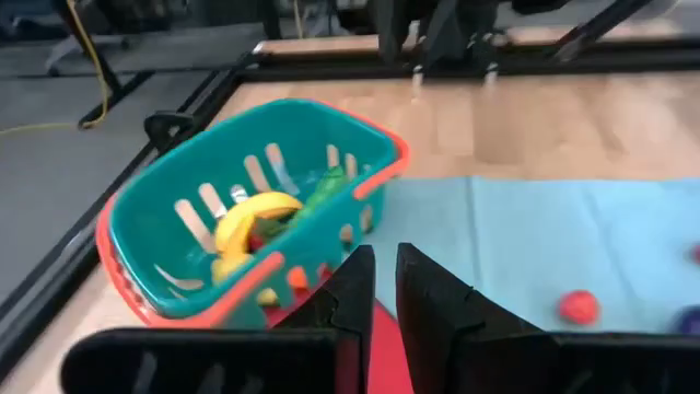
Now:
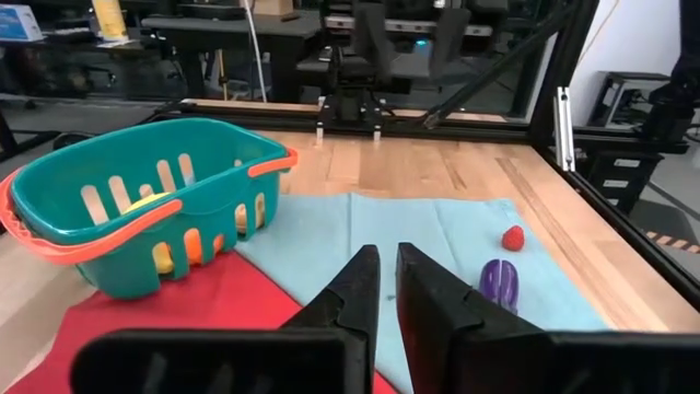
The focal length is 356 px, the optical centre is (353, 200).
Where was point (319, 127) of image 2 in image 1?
[418, 73]
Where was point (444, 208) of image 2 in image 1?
[599, 195]
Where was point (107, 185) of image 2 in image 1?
[198, 195]
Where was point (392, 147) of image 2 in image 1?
[512, 93]
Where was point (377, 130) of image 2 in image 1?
[492, 71]
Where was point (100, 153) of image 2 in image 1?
[185, 164]
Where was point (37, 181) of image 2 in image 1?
[131, 209]
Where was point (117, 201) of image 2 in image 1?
[212, 210]
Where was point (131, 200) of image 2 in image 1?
[225, 206]
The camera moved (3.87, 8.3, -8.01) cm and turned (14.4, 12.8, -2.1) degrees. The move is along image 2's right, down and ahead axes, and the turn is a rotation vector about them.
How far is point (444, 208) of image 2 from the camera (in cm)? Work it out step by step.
Same point in image 1: (599, 195)
Lens distortion: small
Corrected for the turn = (599, 195) rotated by (-14.4, -12.8, 2.1) degrees = (499, 289)
Shift in y = 289 - 208 = 81 px
Pixels from centre = 289 - 200 = 89 px
Depth = (focal length * move down - pixels from centre * move ahead) / shift = (356 * 8.3 - 89 * (-8.01)) / 81 = (2954.8 - (-712.89)) / 81 = 3667.69 / 81 = 45.3 cm
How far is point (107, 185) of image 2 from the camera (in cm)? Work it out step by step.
Same point in image 1: (198, 195)
Lens distortion: small
Corrected for the turn = (198, 195) rotated by (-14.4, -12.8, 2.1) degrees = (83, 284)
Shift in y = 284 - 185 = 99 px
Pixels from centre = 284 - 200 = 84 px
Depth = (focal length * move down - pixels from centre * move ahead) / shift = (356 * 8.3 - 84 * (-8.01)) / 99 = (2954.8 - (-672.84)) / 99 = 3627.64 / 99 = 36.6 cm
